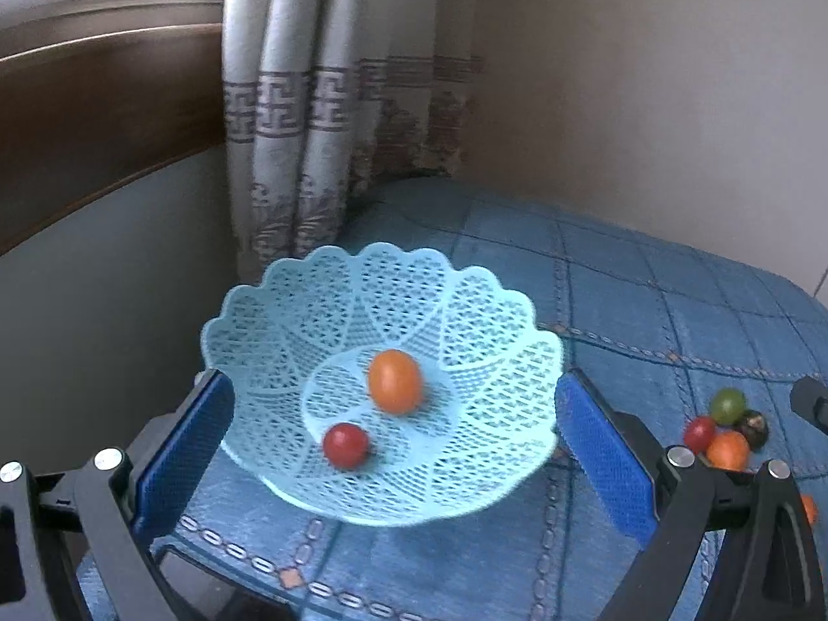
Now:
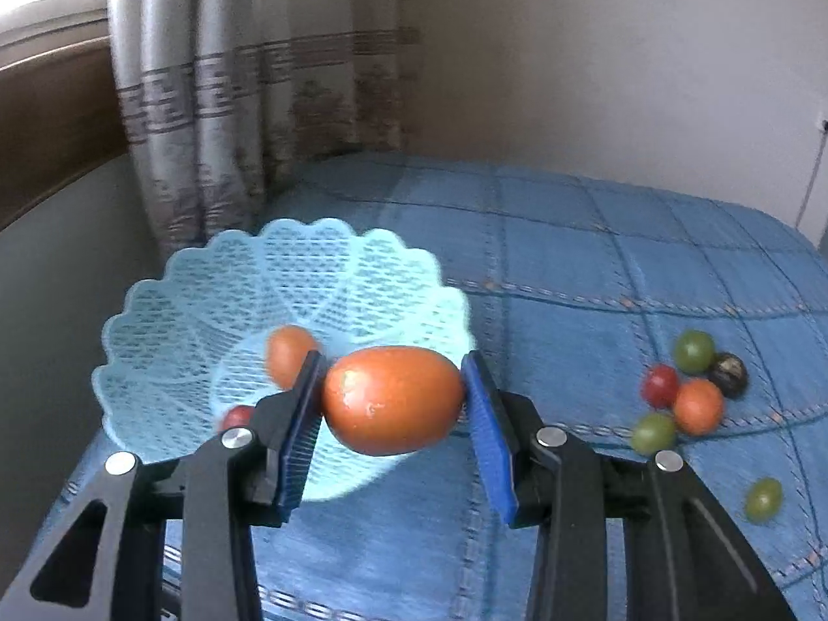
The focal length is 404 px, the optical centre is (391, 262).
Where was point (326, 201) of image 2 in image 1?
[405, 226]
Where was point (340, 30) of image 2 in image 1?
[424, 54]
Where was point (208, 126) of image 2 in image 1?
[319, 139]
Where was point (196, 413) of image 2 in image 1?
[289, 426]
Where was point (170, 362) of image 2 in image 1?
[262, 372]
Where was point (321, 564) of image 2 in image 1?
[418, 577]
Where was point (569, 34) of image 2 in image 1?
[627, 84]
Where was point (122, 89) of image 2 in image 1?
[229, 84]
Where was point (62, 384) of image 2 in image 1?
[118, 374]
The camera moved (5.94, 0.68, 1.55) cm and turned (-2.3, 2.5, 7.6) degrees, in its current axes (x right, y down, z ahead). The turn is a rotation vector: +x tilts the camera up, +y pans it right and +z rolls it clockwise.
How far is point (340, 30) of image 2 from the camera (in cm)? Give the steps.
Match in image 1: (424, 54)
Lens distortion: too large to triangulate
Depth by eye ≈ 52.7 cm
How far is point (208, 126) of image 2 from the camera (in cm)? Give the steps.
Match in image 1: (319, 139)
Lens distortion: too large to triangulate
Depth by eye ≈ 27.1 cm
